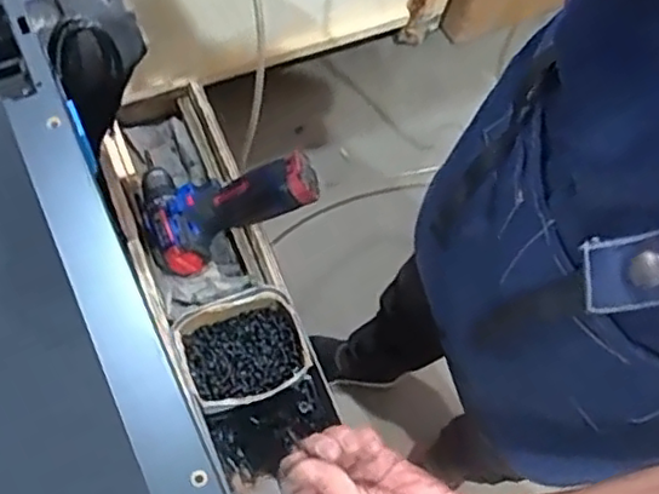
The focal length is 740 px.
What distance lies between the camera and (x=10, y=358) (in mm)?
519

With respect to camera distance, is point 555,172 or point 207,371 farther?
point 207,371

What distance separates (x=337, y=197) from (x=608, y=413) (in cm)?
98.6

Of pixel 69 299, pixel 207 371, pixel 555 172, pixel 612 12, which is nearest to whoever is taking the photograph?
pixel 612 12

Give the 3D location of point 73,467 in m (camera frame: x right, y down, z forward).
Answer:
(-0.195, 0.168, 0.531)

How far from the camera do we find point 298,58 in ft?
5.163

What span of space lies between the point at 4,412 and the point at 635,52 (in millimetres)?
459

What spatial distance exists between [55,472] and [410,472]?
0.266m

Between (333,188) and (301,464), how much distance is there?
1.026 meters

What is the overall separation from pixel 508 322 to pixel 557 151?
0.154 meters

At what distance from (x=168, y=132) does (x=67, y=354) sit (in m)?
0.445

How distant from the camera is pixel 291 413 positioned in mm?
730

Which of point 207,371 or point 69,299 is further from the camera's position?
point 207,371

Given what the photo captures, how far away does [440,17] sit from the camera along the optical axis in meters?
1.605

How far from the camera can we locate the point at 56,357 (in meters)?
0.532

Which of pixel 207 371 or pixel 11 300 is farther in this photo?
pixel 207 371

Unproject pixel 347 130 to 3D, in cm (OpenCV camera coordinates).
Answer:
(3.0, -24.3, 164.0)

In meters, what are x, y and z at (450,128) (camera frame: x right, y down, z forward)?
(0.245, -0.241, 1.637)

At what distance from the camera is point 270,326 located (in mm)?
765

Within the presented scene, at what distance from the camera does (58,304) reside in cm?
52.4

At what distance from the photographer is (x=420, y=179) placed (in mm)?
1529

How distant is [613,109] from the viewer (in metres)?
0.387

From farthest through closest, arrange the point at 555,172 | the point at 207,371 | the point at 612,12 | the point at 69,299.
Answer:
1. the point at 207,371
2. the point at 69,299
3. the point at 555,172
4. the point at 612,12
